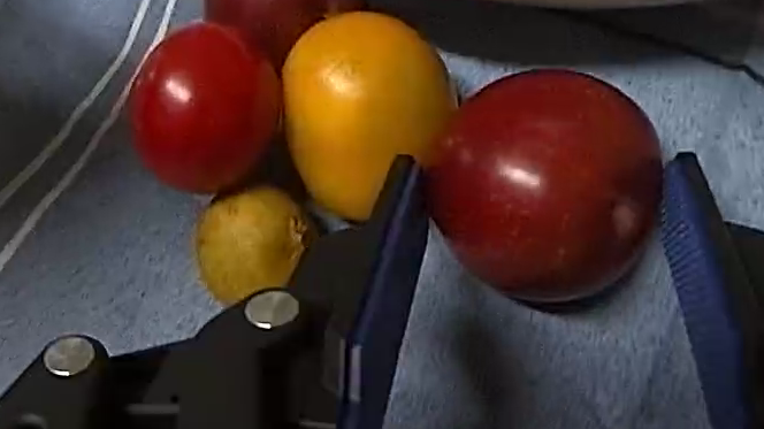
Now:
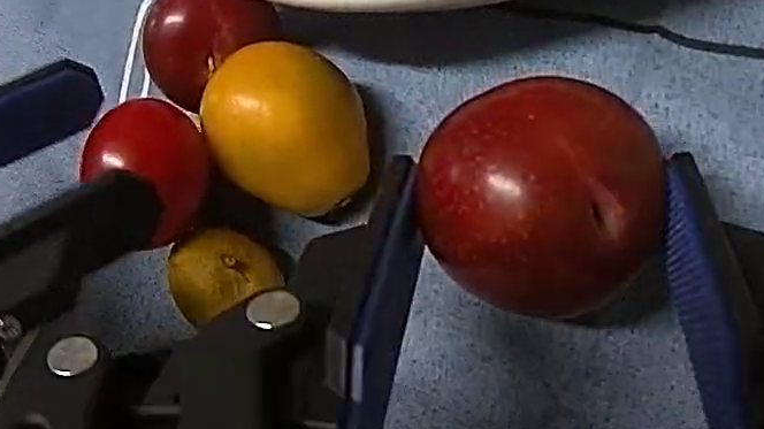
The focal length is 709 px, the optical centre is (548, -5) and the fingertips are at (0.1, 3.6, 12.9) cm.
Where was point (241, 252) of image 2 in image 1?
[298, 219]
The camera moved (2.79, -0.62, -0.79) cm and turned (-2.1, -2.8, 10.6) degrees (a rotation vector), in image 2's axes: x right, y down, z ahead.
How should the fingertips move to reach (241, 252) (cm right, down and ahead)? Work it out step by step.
Match in image 1: (298, 219)
Lens distortion: too large to triangulate
Depth by eye: about 13.1 cm
Right of the camera: about -6.4 cm
Down from the camera: about 5.4 cm
Offset = (right, down, depth) - fingertips = (-6.4, 5.4, 13.1) - (0.1, 3.6, 12.9) = (-6.5, 1.8, 0.2) cm
If I closed now, would that point be between the fingertips? no
